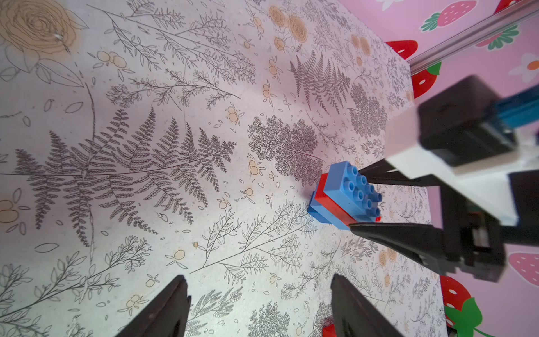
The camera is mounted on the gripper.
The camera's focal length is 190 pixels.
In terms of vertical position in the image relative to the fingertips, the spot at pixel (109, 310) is further down.
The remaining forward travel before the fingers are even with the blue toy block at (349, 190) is 92 millimeters.
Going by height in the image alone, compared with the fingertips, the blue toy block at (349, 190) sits higher.
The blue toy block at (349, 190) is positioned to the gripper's right.
